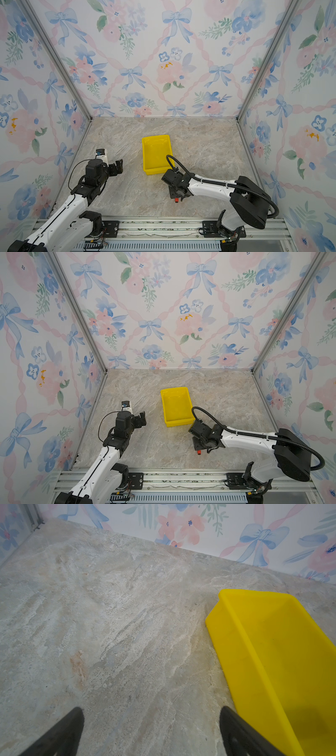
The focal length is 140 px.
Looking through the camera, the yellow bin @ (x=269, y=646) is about 0.33m away.
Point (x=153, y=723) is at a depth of 0.19m.
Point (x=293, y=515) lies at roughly 0.45m from the camera.
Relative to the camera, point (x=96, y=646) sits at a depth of 0.22m.
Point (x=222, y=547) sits 0.50m from the camera.
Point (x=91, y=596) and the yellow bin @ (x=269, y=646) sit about 0.39m from each other.
